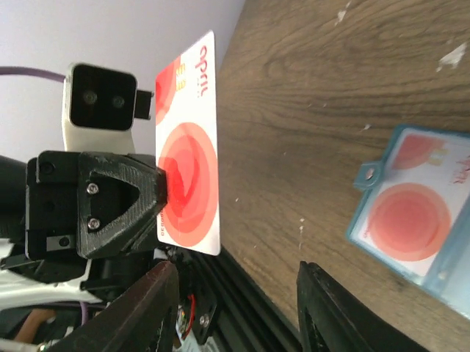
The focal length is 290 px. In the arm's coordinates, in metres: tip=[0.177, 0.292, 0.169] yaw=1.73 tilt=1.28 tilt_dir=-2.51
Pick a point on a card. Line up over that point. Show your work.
Card: at (188, 223)
Spot straight below the gripper: (452, 315)
Gap right in the image ≈ -0.023 m
Gap up in the image ≈ 0.026 m
Image right, in the arm's axes = (cos(yaw), sin(yaw)) = (cos(1.73), sin(1.73)) = (-0.159, 0.987)
Image up, in the arm's axes = (-sin(yaw), cos(yaw)) = (-0.987, -0.159)
Move = gap right · image right + gap up · image up = -0.023 · (-0.159, 0.987) + 0.026 · (-0.987, -0.159) = (-0.022, -0.027) m
Target = tip + move = (0.177, 0.292) + (-0.022, -0.027) = (0.155, 0.265) m
Length of the move = √((-0.022)² + (-0.027)²) = 0.035 m
Lined up already (within 0.02 m)? 0.035 ≥ 0.02, so no
